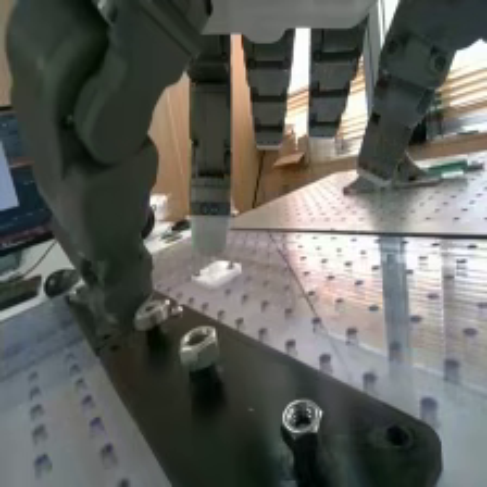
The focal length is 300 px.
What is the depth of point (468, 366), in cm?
12.6
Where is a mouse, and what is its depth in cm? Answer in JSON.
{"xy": [59, 281], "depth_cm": 68.7}
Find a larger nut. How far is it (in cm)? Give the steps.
Pixel: (198, 351)
Opposite edges: (181, 348), (218, 348)
Apparent size = 218 - 181 = 37 px
Actual size ≈ 1.8 cm
Distance from the camera = focal length * actual size / apparent size = 300 * 1.8 / 37 = 14.6 cm
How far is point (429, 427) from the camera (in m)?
0.10
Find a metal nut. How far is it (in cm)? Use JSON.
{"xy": [301, 416], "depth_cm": 10.0}
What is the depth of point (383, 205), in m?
0.39
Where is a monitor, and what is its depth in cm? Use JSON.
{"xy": [25, 216], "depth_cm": 89.4}
